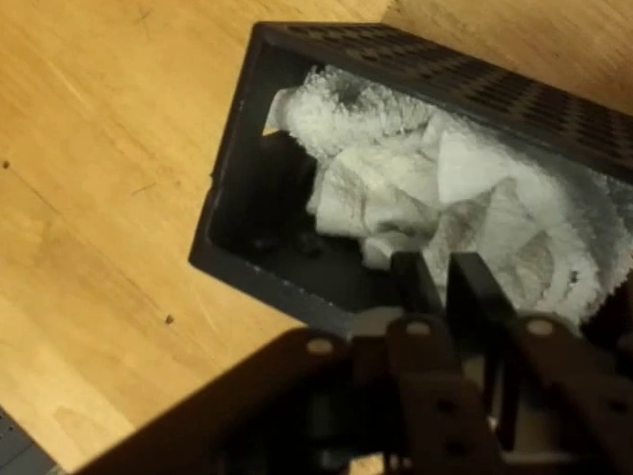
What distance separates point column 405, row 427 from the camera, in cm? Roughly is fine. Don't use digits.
Nine centimetres
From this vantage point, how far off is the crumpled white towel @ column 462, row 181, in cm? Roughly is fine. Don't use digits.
Twenty centimetres
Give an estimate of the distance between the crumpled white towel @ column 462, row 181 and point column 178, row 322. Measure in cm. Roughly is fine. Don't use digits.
Twenty-four centimetres
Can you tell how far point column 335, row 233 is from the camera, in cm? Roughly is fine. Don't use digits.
Twenty-three centimetres
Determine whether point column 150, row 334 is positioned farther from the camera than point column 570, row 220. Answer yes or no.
Yes
